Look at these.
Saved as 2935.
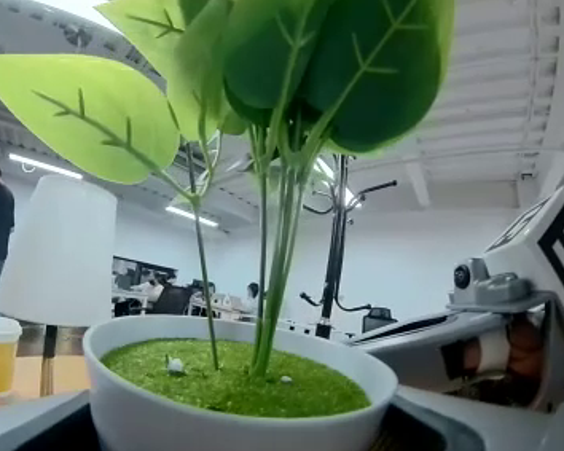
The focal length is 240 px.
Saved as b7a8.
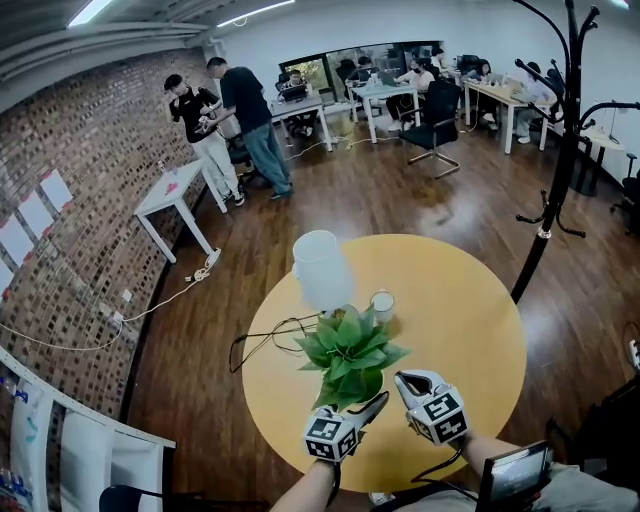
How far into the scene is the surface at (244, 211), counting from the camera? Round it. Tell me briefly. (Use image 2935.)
The surface at (244, 211) is at a depth of 508 cm.
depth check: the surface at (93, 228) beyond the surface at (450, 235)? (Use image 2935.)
no
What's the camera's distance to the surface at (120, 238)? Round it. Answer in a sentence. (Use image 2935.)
The surface at (120, 238) appears at a camera distance of 457 cm.
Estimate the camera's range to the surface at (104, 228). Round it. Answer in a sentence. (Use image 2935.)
The distance between the camera and the surface at (104, 228) comes out to 25 cm.
